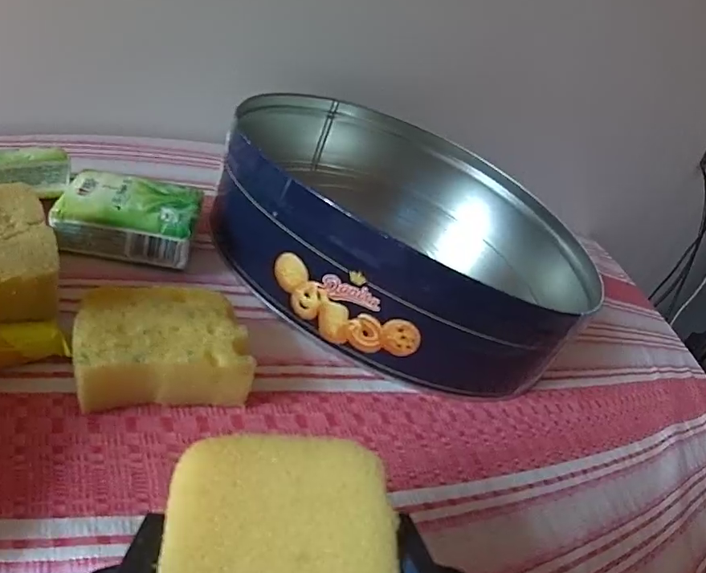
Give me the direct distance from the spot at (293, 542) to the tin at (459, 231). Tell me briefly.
As the crow flies, the spot at (293, 542) to the tin at (459, 231) is 14.1 in.
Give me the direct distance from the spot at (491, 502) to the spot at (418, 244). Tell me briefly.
As the crow flies, the spot at (491, 502) to the spot at (418, 244) is 8.2 in.
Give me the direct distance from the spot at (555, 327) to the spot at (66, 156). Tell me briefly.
As the crow flies, the spot at (555, 327) to the spot at (66, 156) is 10.0 in.
